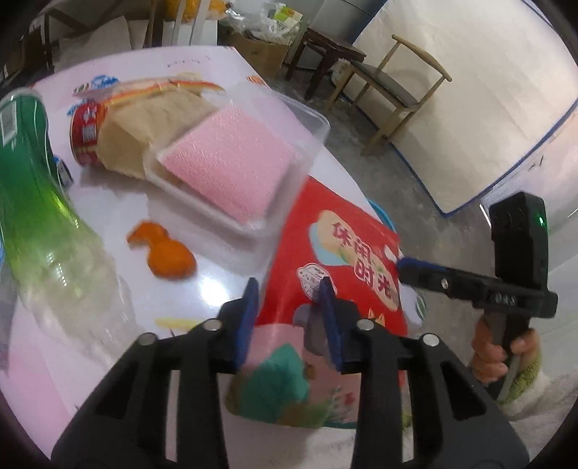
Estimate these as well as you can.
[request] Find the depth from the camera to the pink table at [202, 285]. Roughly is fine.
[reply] I'd say 6 inches.
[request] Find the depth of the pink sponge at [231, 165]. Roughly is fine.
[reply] I'd say 6 inches.
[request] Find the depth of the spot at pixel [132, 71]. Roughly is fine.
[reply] I'd say 9 inches.
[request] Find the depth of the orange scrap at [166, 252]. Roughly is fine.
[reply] I'd say 5 inches.
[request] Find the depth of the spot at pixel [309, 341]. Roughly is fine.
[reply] I'd say 5 inches.
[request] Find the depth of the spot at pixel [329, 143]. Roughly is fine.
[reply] I'd say 43 inches.
